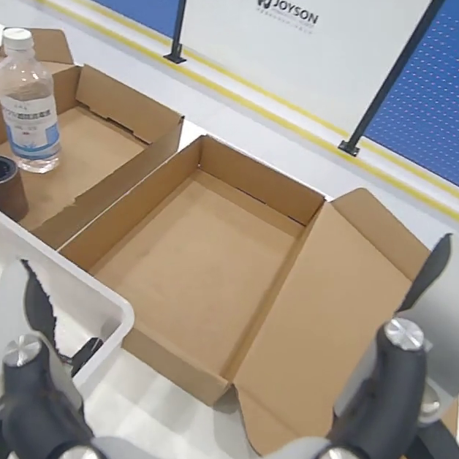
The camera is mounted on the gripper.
Planning a pinch grasp: is the bottle located at (27, 89) narrower than the 0.026 m finger gap? (Y/N)
Answer: N
longest dimension the bottle located at (27, 89)
Answer: roughly 0.181 m
What's the camera depth reading for the bottle located at (27, 89)?
Answer: roughly 0.406 m
